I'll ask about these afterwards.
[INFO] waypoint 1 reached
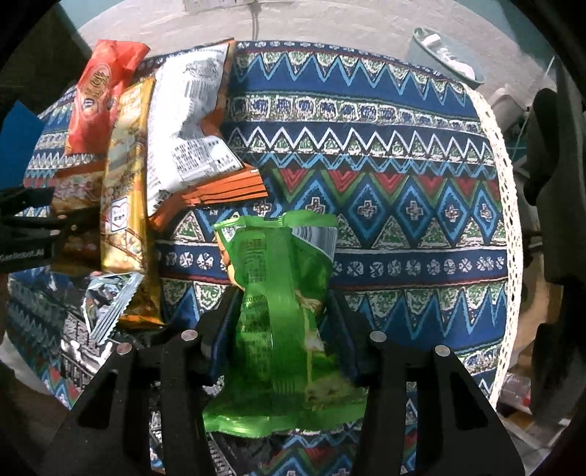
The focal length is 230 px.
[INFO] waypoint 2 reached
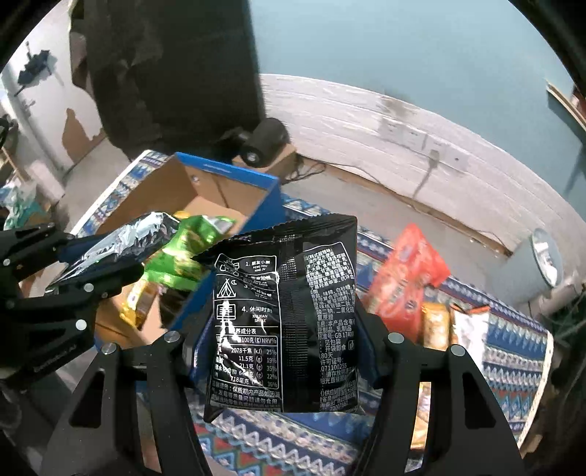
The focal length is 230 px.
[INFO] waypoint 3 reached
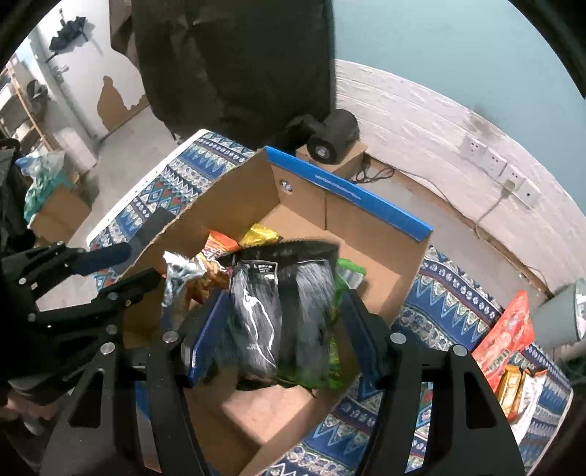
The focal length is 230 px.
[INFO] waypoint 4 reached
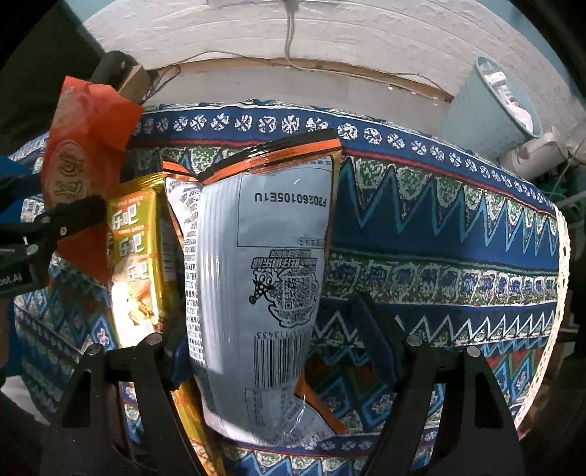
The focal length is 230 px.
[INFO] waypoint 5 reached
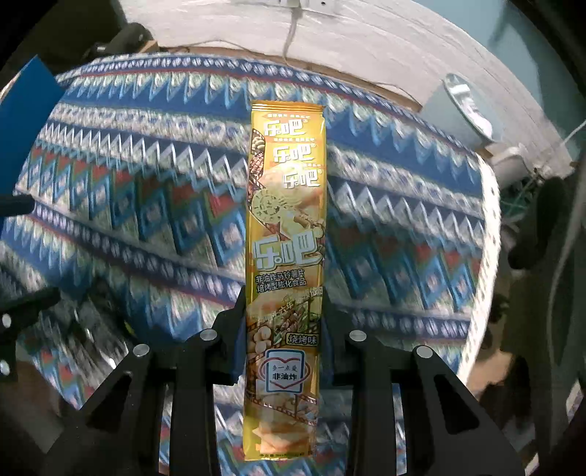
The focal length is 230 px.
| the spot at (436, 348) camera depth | 6 inches |
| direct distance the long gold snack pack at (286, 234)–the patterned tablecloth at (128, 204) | 6 inches |
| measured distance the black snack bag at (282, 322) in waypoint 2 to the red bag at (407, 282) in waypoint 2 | 9 inches |
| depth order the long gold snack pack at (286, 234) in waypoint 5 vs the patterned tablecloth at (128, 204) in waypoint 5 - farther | The patterned tablecloth |
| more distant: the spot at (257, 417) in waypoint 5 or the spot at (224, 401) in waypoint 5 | The spot at (224, 401) in waypoint 5 |
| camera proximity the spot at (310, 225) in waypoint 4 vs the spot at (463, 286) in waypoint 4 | The spot at (310, 225) in waypoint 4 |
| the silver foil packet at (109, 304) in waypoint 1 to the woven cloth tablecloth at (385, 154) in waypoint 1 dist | 8 inches |
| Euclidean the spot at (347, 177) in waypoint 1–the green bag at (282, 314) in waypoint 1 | 4 inches |
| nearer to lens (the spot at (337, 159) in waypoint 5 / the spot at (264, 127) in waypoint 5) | The spot at (264, 127) in waypoint 5 |
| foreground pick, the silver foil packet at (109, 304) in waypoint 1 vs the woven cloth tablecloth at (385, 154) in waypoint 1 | The silver foil packet |
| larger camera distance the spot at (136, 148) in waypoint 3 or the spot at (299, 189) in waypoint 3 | The spot at (136, 148) in waypoint 3 |
